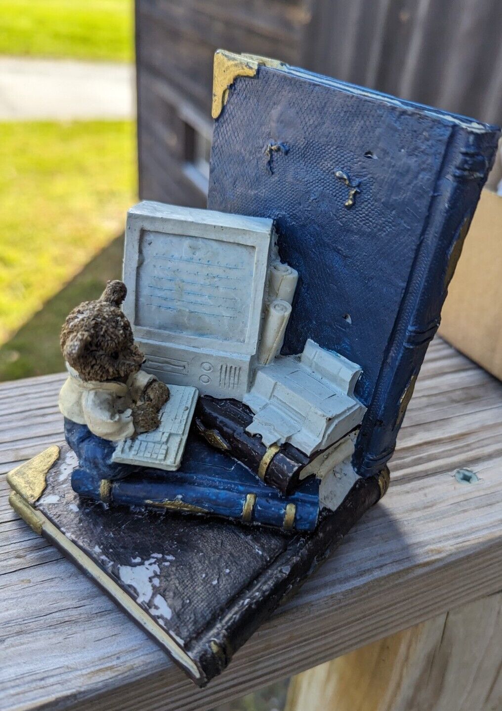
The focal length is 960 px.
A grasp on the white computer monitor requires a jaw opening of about 5 cm.
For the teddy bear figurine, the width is 4 cm.
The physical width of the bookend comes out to 11 cm.
